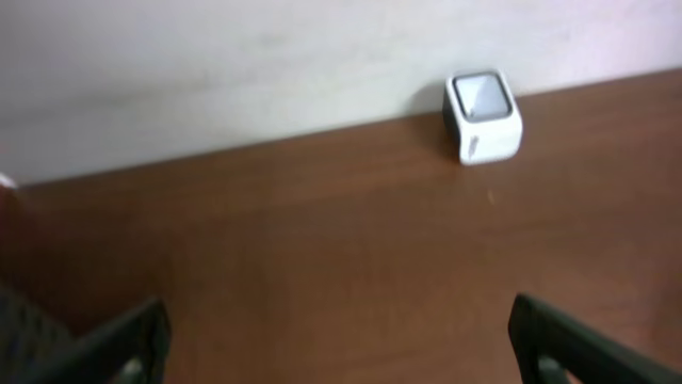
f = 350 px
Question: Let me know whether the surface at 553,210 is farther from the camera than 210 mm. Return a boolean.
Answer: true

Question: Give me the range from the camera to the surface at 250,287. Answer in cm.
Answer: 44.7 cm.

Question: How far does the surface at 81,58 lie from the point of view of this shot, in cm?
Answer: 48.0 cm.

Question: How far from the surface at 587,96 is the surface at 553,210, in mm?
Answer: Looks like 282 mm.

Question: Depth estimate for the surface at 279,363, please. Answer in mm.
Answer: Roughly 382 mm.

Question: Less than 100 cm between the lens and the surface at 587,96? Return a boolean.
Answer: true

